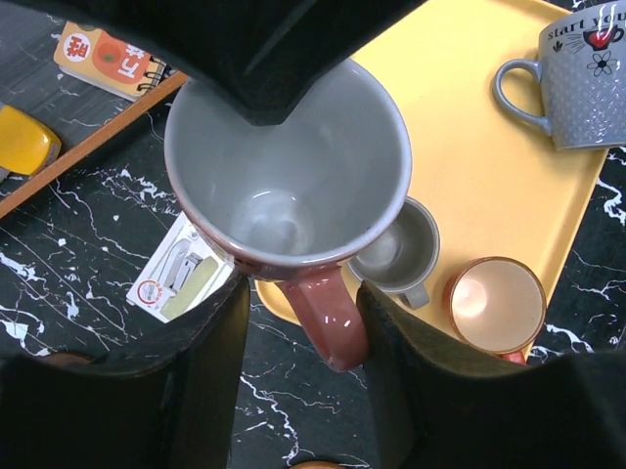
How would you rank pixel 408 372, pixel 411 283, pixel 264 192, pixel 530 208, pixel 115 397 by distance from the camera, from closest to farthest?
pixel 115 397, pixel 408 372, pixel 264 192, pixel 411 283, pixel 530 208

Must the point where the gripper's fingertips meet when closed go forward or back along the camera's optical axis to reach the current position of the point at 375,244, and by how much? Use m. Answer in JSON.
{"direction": "forward", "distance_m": 0.149}

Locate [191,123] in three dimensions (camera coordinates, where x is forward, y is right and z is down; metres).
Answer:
(0.106, -0.032, -0.031)

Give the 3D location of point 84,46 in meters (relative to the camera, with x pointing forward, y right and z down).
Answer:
(0.295, -0.172, -0.148)

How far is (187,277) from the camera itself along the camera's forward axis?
272 millimetres

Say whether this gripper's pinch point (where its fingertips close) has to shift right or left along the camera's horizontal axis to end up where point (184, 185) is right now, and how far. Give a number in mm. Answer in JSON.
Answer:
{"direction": "left", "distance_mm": 30}

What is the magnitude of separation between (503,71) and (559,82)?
0.140 ft

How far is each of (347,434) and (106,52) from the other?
1.167ft

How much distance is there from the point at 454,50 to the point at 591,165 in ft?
0.469

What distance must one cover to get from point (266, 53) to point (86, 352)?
0.998 ft

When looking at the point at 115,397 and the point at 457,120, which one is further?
the point at 457,120

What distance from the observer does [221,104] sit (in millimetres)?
114

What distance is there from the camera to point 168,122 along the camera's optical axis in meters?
0.100

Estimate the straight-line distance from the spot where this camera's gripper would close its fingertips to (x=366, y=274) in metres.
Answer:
0.139

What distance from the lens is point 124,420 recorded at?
0.180 ft

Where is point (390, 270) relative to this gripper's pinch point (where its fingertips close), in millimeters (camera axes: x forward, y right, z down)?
(137, 65, 6)

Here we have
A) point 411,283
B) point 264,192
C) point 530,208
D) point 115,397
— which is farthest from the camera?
point 530,208

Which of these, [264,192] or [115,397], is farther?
[264,192]

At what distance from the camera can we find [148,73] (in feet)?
0.977

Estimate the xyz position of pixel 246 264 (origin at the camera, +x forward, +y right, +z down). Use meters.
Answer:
(0.105, -0.016, 0.007)

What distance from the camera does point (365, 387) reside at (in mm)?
306

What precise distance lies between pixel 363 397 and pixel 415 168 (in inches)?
7.38

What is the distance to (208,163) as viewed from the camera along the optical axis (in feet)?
0.388

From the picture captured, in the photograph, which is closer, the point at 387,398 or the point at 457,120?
the point at 387,398

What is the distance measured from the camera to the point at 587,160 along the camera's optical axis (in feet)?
0.998

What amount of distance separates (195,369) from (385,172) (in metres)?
0.078

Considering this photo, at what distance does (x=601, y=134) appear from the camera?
0.853 ft
